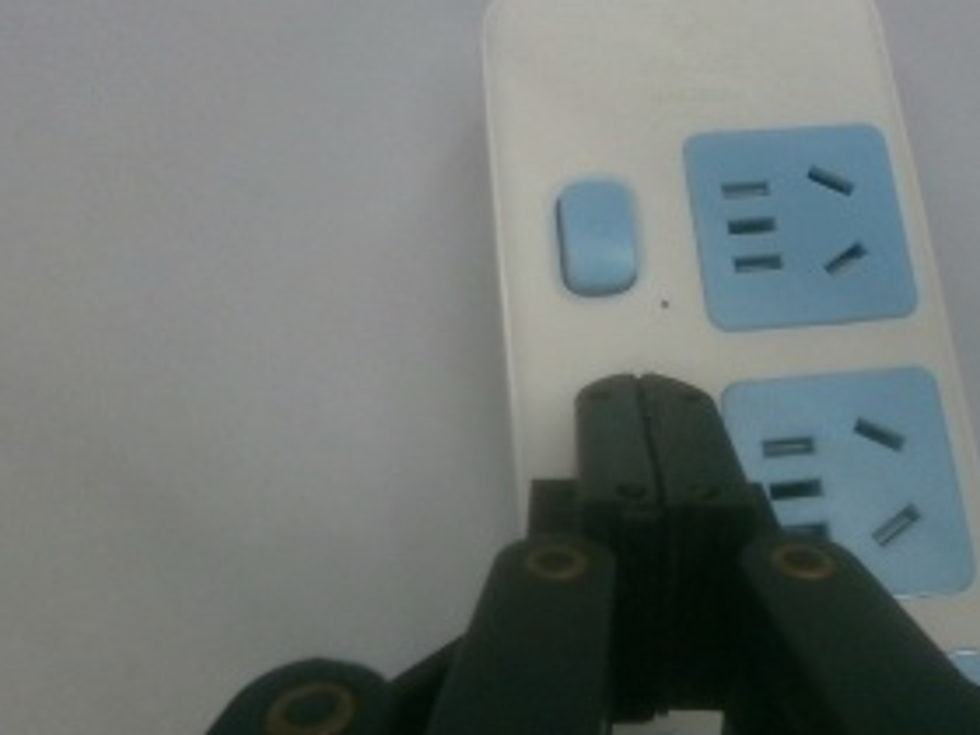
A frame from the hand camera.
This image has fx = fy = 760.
* **the blue switch measured width:** 1.2 centimeters
* **the blue switch depth from viewpoint:** 12.0 centimeters
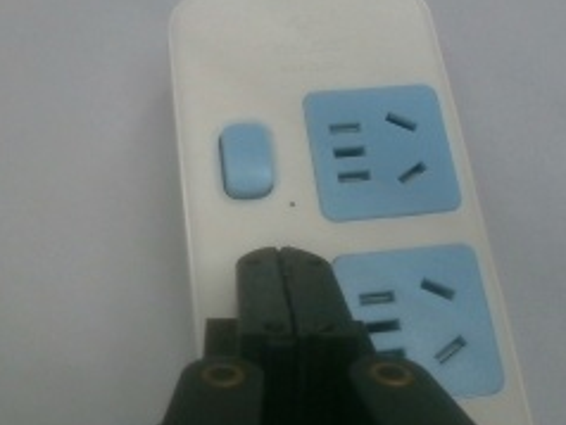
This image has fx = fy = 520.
* **the strip depth from viewpoint:** 13.2 centimeters
